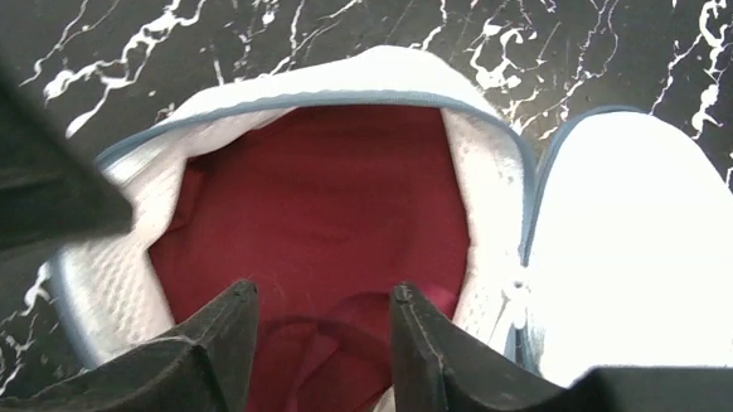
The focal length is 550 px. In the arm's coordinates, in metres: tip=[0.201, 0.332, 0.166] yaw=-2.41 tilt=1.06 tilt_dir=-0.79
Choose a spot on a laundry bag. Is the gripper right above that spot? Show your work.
Laundry bag: at (330, 182)
Going straight down, the gripper lands at: (341, 305)
Error right in the image ≈ -0.003 m
Error up in the image ≈ 0.049 m
Image right, in the arm's axes = (cos(yaw), sin(yaw)) = (cos(-2.41), sin(-2.41)) = (-0.744, -0.668)
Image up, in the arm's axes = (-sin(yaw), cos(yaw)) = (0.668, -0.744)
Move = error right × image right + error up × image up = -0.003 × (-0.744, -0.668) + 0.049 × (0.668, -0.744) = (0.035, -0.034) m
New position = tip + move = (0.201, 0.332) + (0.035, -0.034) = (0.236, 0.298) m
Length of the move = √(0.035² + (-0.034)²) = 0.049 m
Lined up (within 0.02 m)? 0.049 ≥ 0.02, so no
